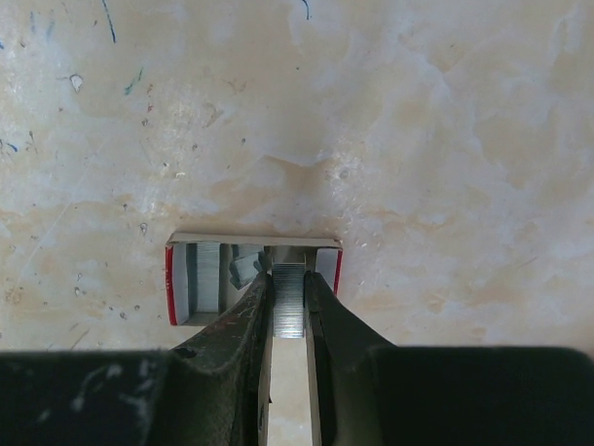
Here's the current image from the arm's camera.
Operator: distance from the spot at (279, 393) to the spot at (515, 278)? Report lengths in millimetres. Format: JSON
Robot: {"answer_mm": 121}
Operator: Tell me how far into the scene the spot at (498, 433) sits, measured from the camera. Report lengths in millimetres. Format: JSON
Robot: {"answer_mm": 29}
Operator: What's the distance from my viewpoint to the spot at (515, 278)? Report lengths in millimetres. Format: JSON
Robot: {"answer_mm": 168}
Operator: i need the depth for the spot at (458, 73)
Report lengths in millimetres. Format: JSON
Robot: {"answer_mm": 138}
